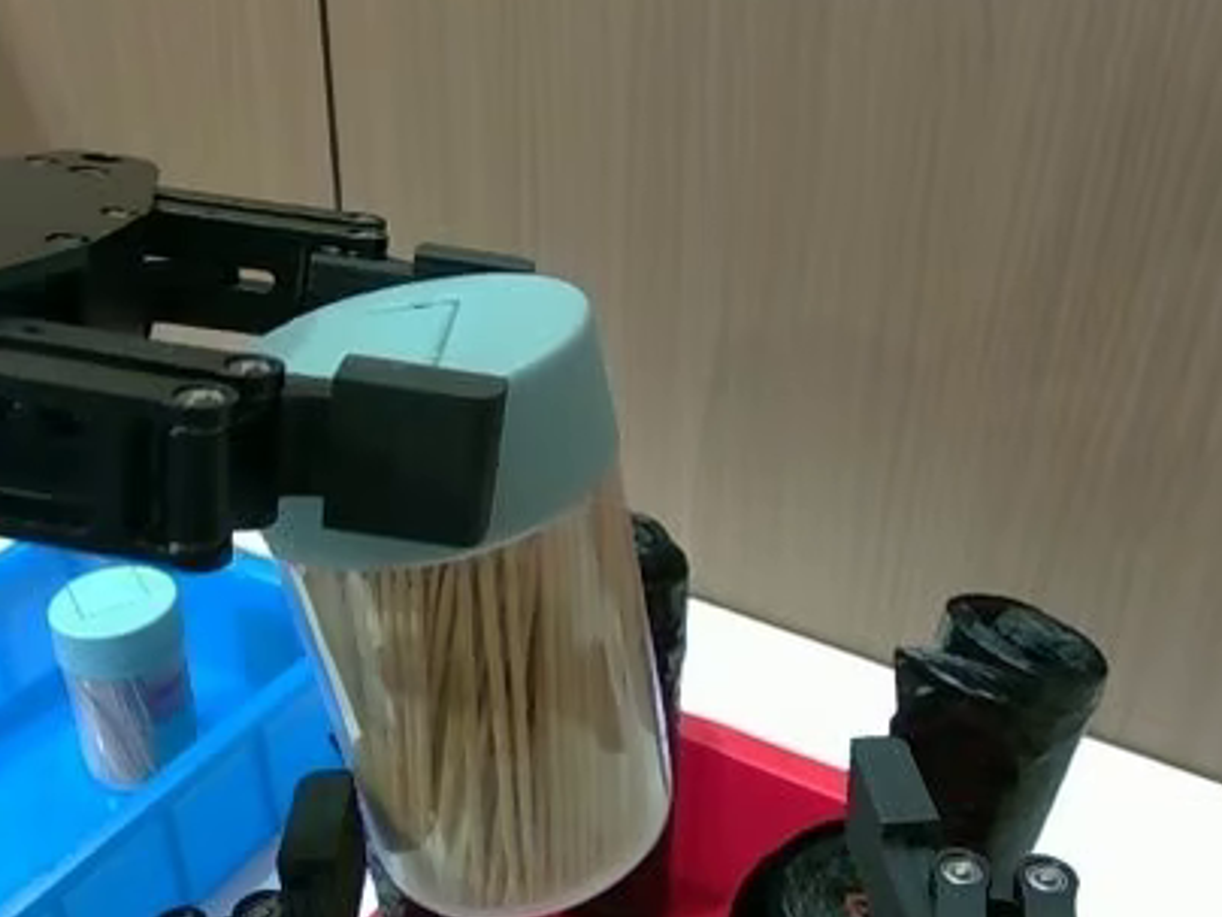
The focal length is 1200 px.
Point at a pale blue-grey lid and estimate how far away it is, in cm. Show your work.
Location: (116, 612)
Edge pixels: (49, 623), (179, 623)
Span in pixels = 179 - 49 = 130 px
Physical span ≈ 4.9 cm
Depth = focal length * physical span / span in pixels = 1200 * 4.9 / 130 = 45.2 cm
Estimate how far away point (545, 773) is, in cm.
16.0
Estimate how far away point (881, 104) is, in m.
0.48
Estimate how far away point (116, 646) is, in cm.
45.8
